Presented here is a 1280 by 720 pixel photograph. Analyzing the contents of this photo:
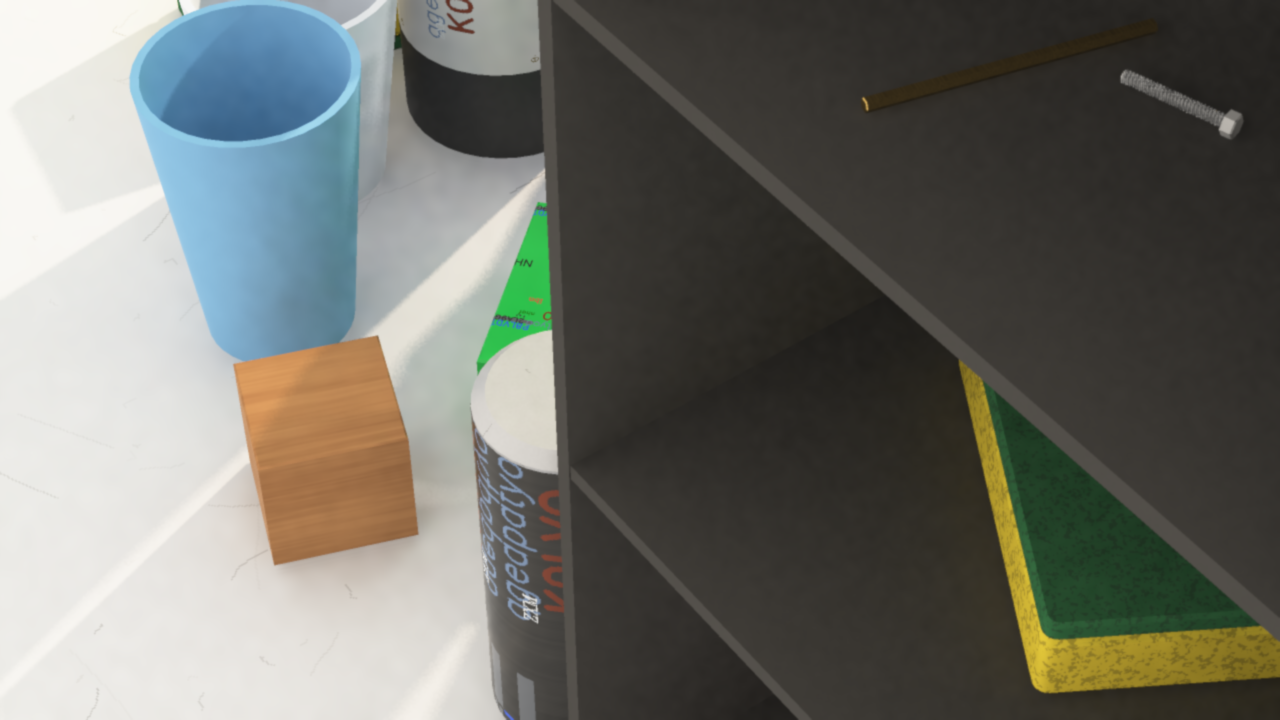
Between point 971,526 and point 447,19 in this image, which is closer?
point 971,526

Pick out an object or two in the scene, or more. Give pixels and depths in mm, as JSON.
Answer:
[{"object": "cup", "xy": [261, 193], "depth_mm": 820}]

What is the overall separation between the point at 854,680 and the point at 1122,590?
6.5 centimetres

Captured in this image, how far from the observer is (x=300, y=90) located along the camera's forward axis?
0.87m

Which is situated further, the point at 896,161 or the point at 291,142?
the point at 291,142

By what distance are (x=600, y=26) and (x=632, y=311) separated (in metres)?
0.11

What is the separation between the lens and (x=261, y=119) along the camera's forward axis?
0.88 metres

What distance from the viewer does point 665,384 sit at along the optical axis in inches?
25.67

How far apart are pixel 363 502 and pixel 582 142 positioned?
27.0 cm

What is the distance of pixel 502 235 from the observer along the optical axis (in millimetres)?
934

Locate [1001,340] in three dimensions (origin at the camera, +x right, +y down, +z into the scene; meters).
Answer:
(0.065, -0.004, 0.466)

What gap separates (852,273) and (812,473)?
0.194 feet

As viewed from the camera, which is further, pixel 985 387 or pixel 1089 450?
pixel 985 387

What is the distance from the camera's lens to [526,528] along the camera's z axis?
0.70 metres

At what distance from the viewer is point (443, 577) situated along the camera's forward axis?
2.705ft

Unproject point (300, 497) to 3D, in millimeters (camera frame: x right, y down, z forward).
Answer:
(-106, 43, 808)

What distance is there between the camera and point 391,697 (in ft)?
2.60

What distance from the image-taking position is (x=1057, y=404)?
1.492 feet
